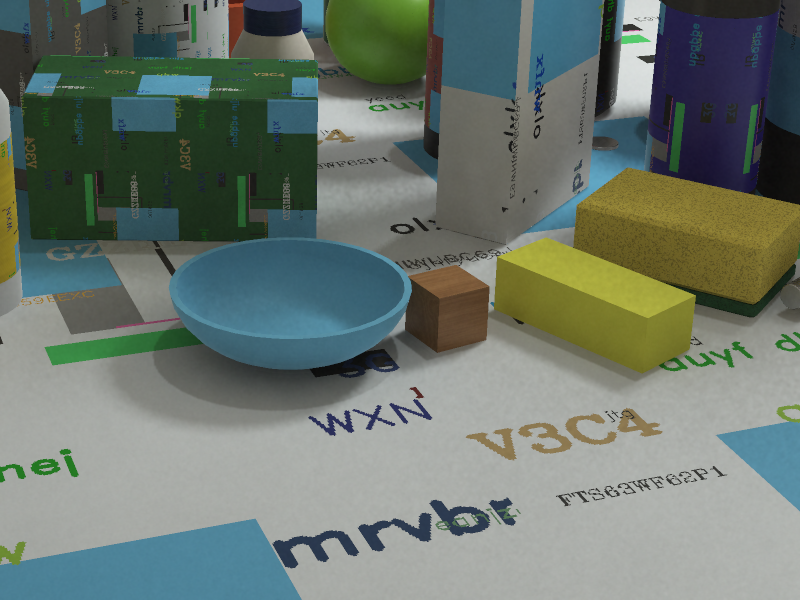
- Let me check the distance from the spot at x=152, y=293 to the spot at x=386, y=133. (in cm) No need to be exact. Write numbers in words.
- Twenty-four centimetres.
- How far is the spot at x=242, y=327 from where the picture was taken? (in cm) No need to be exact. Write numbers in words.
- Seventy-one centimetres.
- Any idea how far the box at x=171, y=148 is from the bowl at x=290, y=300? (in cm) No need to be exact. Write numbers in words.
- Ten centimetres.
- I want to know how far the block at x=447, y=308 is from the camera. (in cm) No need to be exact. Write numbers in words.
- Seventy centimetres.
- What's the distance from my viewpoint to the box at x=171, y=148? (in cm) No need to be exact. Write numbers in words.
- Seventy-eight centimetres.
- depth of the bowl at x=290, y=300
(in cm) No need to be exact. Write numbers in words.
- Seventy-three centimetres.
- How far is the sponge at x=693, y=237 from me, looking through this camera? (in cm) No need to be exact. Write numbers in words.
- Seventy-four centimetres.
